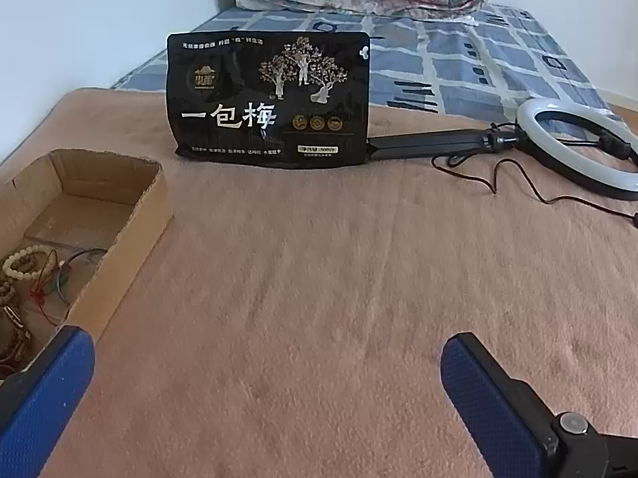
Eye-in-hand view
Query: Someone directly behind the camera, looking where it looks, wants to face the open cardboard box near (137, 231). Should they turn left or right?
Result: Left.
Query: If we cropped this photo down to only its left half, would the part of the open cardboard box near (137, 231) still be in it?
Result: Yes.
